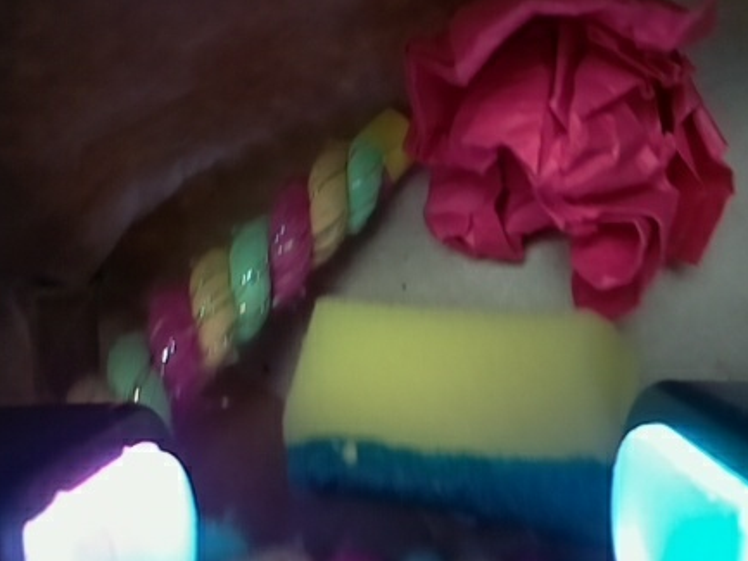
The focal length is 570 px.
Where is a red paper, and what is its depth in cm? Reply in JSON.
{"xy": [558, 111], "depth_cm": 8.3}
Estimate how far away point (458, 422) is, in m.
0.081
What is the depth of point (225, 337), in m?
0.102
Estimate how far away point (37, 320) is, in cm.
11.3
